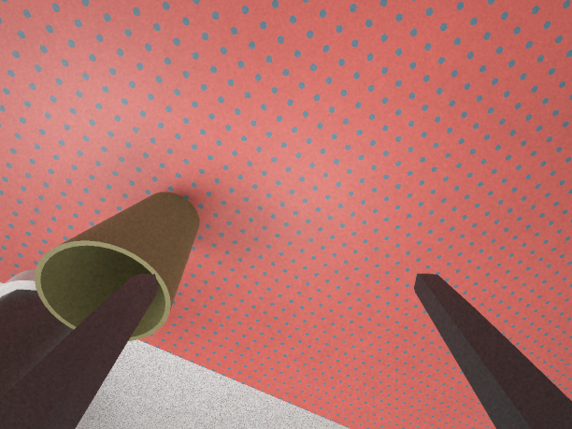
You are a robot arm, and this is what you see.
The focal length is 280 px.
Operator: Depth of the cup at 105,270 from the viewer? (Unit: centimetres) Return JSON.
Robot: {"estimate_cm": 20.7}
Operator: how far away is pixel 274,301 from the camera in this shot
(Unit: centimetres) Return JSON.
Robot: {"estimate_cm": 30.0}
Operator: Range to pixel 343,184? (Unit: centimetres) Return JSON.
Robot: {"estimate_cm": 24.3}
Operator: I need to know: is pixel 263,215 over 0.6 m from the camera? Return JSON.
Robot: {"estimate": false}
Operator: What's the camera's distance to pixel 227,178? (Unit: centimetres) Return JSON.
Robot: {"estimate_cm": 24.1}
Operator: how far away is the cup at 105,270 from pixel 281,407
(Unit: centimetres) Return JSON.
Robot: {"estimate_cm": 211.9}
